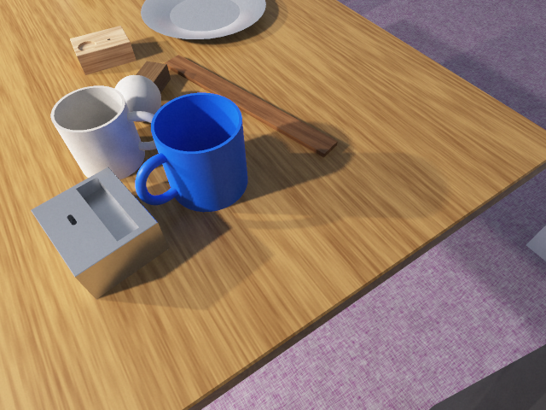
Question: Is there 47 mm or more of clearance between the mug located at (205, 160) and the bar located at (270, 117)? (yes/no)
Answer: Yes

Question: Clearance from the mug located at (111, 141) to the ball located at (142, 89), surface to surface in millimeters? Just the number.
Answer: 12

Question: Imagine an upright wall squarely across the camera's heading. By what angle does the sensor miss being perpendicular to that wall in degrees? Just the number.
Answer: 37

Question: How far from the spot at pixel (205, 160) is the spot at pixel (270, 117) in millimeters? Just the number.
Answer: 169

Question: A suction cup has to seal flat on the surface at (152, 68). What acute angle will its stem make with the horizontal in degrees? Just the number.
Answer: 90

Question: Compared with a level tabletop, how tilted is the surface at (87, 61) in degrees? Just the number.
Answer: 90

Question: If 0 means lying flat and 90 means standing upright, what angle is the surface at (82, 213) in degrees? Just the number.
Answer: 0

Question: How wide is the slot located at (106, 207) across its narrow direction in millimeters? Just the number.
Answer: 22

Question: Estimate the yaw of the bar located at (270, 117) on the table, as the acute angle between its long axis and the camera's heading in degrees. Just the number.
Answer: 49

